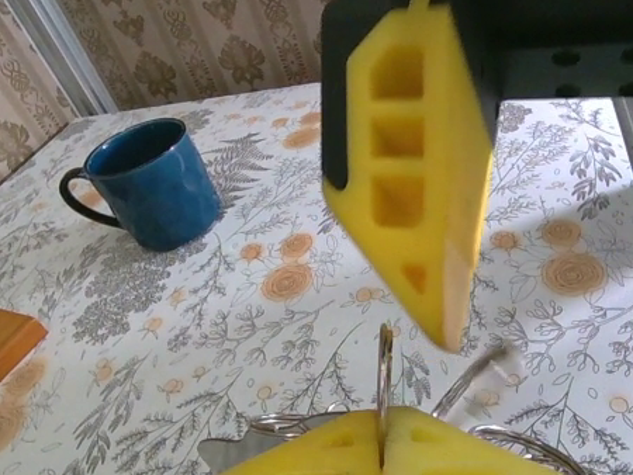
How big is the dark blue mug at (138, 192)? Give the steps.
Actual size ≈ 11.1 cm
Endpoints: (111, 137), (167, 249)
Size in the image = √((167 - 111)² + (249 - 137)²) = 125 px
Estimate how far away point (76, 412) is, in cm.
36.2
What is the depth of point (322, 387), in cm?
33.2
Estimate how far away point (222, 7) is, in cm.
70.1
